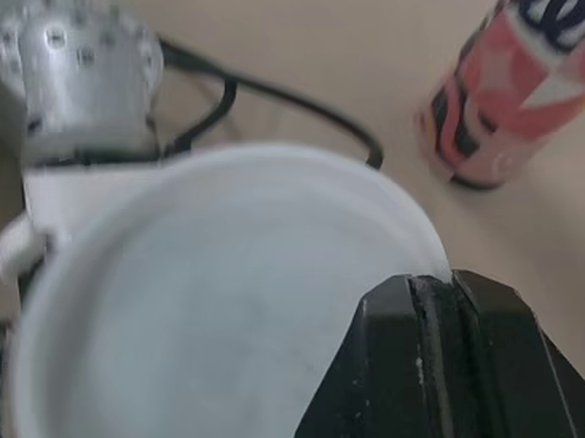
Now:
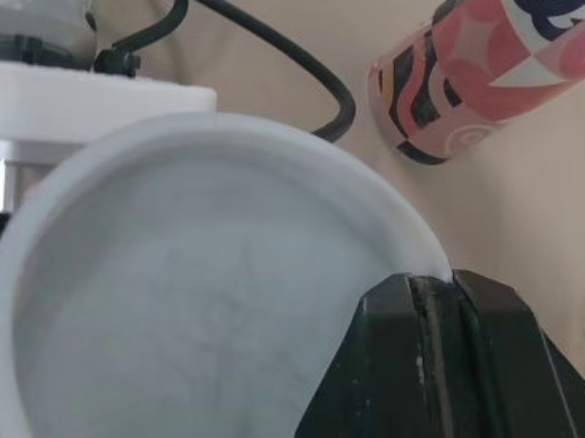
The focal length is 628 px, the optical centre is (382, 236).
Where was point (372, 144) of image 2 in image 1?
[424, 182]
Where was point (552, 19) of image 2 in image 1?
[562, 37]
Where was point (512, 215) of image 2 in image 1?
[577, 226]
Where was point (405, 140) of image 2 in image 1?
[455, 173]
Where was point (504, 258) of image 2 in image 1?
[574, 268]
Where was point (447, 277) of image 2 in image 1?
on the gripper
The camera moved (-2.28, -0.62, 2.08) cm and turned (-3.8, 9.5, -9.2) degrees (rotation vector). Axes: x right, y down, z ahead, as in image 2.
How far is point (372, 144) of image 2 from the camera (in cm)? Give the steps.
In image 1: (424, 182)
Lens distortion: small
Without the rotation = (424, 182) rotated by (3.8, -9.5, 9.2) degrees = (332, 139)
Parallax in x = 332 − 372 = -40 px
Pixels from centre = 332 − 382 = -50 px
Depth = (focal length × move right − pixels from centre × move ahead) / parallax = (628 × (-2.28) − (-50) × 2.08) / (-40) = (-1431.84 − (-104)) / (-40) = -1327.84 / (-40) = 33.2 cm
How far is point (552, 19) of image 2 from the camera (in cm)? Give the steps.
In image 1: (562, 37)
Lens distortion: small
Without the rotation = (562, 37) rotated by (3.8, -9.5, 9.2) degrees = (488, 22)
Parallax in x = 488 − 552 = -64 px
Pixels from centre = 488 − 382 = 106 px
Depth = (focal length × move right − pixels from centre × move ahead) / parallax = (628 × (-2.28) − 106 × 2.08) / (-64) = (-1431.84 − 220.48) / (-64) = -1652.32 / (-64) = 25.8 cm
